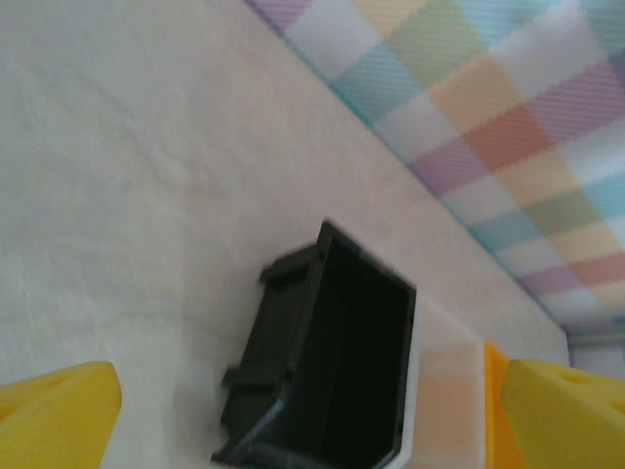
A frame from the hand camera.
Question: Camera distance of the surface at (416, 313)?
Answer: Roughly 34.6 centimeters

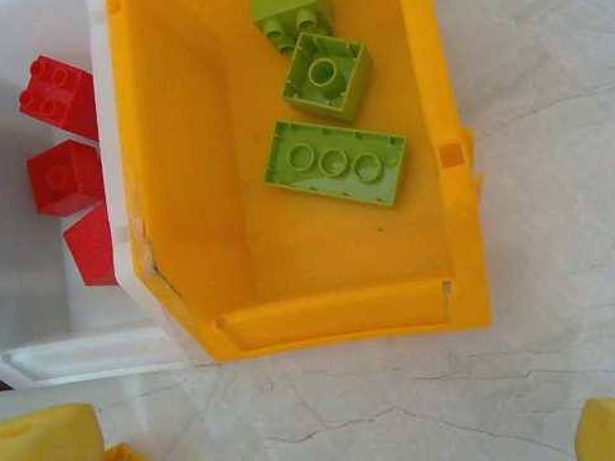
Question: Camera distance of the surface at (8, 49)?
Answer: Roughly 25.1 centimeters

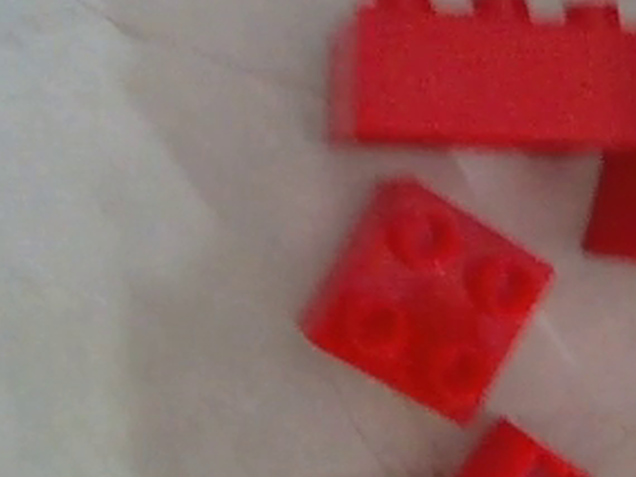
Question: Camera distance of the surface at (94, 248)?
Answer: Roughly 15.5 centimeters

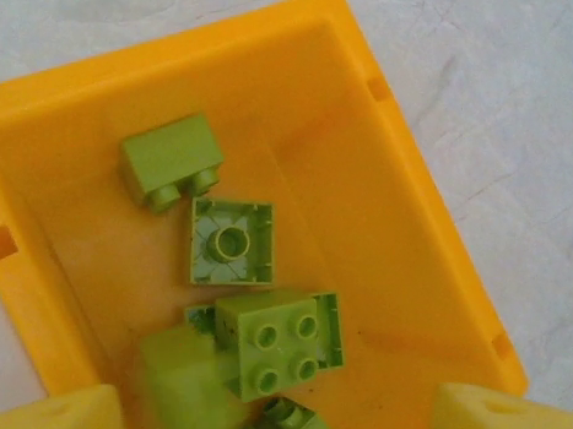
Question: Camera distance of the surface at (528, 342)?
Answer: Roughly 25.6 centimeters

